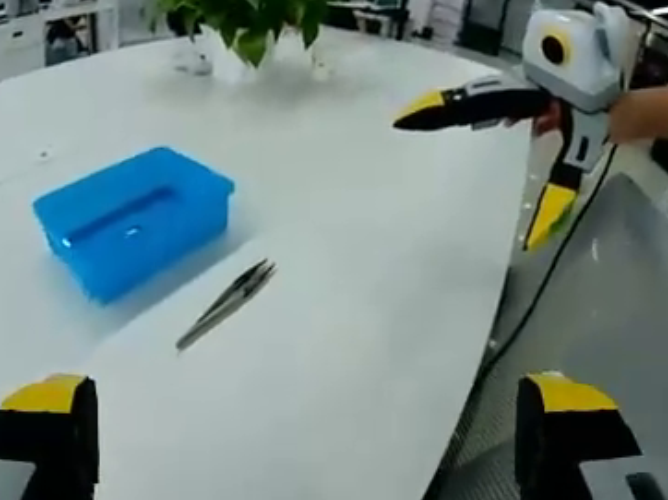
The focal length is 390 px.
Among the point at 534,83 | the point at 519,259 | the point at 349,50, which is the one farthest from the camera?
the point at 349,50

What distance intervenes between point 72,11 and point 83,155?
2.77 metres

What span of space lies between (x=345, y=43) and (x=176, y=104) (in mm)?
980

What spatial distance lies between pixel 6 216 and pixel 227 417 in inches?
13.64

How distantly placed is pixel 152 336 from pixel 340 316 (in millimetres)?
152

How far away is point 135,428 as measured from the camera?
8.33 inches

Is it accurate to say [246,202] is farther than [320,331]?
Yes

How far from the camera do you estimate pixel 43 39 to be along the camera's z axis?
1.79 meters

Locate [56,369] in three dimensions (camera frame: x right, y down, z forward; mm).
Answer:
(-200, 95, 224)

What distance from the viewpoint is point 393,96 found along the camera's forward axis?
0.85 m

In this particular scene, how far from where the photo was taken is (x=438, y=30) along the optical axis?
5.50 metres

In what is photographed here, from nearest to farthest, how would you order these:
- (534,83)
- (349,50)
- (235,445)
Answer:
(235,445), (534,83), (349,50)

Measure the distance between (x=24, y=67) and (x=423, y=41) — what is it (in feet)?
18.69

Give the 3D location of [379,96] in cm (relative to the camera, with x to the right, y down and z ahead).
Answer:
(10.6, -34.2, 82.6)

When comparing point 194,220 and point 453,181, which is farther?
point 453,181

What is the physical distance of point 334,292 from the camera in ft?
1.13

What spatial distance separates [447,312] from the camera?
0.34 metres

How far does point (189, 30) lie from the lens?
0.68m

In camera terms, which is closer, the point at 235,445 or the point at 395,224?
the point at 235,445

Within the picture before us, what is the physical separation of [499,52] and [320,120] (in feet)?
19.91

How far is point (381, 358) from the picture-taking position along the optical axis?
0.965 ft

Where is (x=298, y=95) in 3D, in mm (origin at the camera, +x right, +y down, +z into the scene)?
(-72, -319, 758)

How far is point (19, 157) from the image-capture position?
42.0 cm
